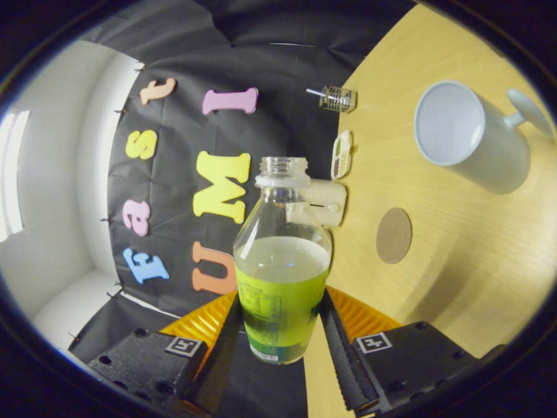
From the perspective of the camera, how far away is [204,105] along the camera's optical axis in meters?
0.804

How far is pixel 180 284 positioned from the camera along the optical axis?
3.161 ft

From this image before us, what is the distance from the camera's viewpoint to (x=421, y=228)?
0.207 metres

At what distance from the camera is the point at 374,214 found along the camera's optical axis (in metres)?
0.380

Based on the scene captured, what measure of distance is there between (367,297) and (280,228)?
1.007 ft

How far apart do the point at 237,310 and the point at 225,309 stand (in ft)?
0.050

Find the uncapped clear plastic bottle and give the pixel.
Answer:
(281, 260)

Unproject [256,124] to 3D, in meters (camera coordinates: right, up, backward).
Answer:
(-0.098, 0.426, -0.794)

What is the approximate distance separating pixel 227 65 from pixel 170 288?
4.930ft

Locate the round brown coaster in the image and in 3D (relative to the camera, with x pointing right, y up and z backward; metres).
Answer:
[394,236], at (0.188, -0.051, -0.279)

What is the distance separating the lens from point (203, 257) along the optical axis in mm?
915

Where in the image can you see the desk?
(454, 279)

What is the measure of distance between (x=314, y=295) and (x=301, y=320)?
0.025 m

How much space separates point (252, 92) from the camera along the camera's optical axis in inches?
30.26

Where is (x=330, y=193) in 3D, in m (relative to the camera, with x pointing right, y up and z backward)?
(0.135, 0.045, -0.501)

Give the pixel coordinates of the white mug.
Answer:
(469, 135)

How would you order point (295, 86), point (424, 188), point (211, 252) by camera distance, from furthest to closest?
point (211, 252) > point (295, 86) > point (424, 188)

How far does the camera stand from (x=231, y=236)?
0.888 meters

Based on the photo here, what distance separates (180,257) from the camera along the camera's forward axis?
0.935 meters

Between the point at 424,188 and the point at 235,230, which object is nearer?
the point at 424,188

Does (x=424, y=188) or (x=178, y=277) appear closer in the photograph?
(x=424, y=188)
